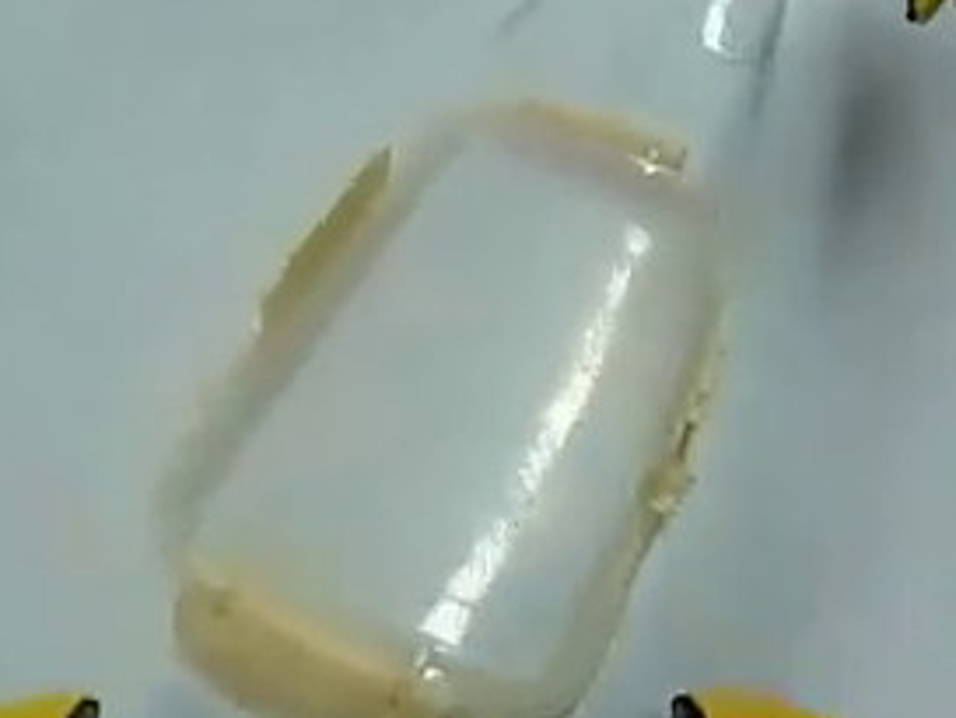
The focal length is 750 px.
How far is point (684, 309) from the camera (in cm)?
19.7
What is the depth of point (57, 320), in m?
0.199
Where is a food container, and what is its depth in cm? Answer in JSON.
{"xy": [421, 492], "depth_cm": 16.9}
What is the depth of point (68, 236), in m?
0.218
